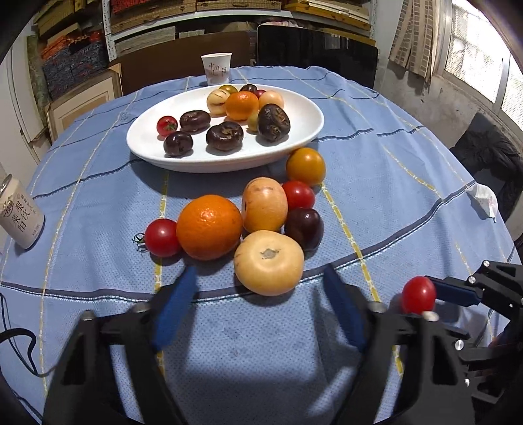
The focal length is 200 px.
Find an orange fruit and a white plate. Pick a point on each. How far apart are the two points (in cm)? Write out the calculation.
Orange fruit: pixel (209, 226), depth ~ 11.8 cm
White plate: pixel (306, 117), depth ~ 24.8 cm
Offset across the image ~ 17.0 cm
Depth offset = 24.8 - 11.8 = 13.0 cm
Straight-line distance = sqrt(offset across the image**2 + depth offset**2) = sqrt(17.0**2 + 13.0**2) = 21.4 cm
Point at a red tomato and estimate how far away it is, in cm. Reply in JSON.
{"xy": [418, 294], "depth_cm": 9.3}
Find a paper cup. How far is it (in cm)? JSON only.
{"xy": [216, 64], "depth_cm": 35.5}
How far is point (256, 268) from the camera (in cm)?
11.0
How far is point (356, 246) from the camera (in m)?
0.153
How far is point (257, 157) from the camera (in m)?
0.160
